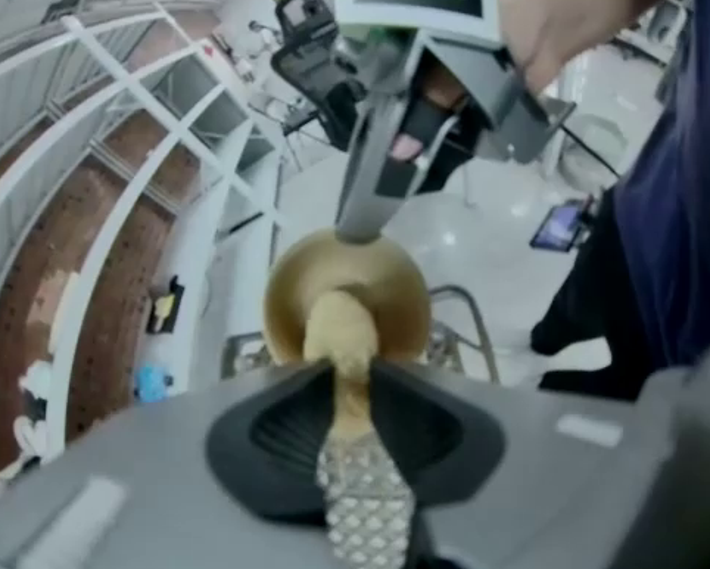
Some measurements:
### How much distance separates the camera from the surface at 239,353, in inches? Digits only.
20.7

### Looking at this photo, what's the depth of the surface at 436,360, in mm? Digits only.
347

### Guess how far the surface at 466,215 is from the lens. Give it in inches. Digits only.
39.3

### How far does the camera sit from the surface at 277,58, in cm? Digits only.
52.0

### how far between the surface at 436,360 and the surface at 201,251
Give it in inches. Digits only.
40.9

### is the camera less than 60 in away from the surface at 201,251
yep

